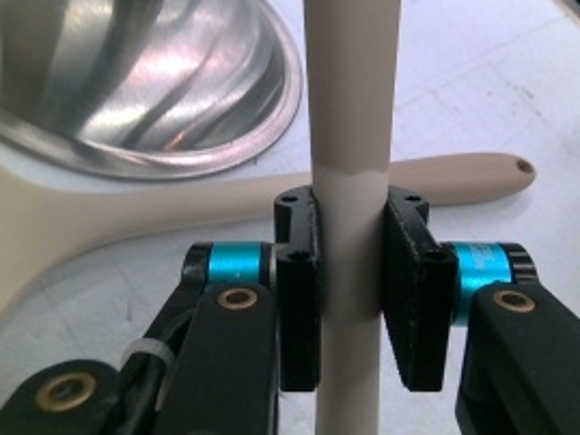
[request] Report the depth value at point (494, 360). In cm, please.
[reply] Approx. 6.3 cm.
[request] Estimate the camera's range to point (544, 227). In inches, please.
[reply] Approx. 9.4 in.
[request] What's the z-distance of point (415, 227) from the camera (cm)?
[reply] Approx. 8.5 cm.
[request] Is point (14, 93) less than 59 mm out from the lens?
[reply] No.
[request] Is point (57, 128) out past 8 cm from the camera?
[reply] Yes.
